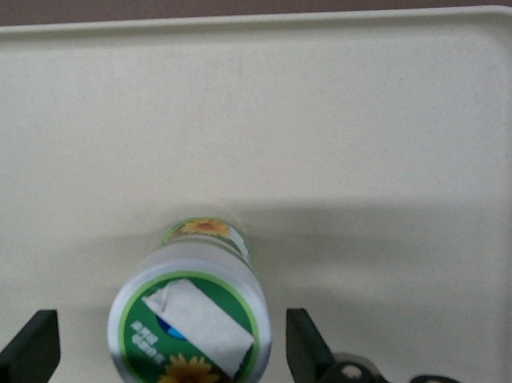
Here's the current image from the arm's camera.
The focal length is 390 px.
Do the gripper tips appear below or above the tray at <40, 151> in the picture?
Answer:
Below.
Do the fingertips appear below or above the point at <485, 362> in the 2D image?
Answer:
Above.
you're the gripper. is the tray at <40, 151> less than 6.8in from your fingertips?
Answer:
Yes.
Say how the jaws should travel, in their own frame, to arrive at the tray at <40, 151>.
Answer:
3.1in to the left, 2.4in up, 2.6in forward.
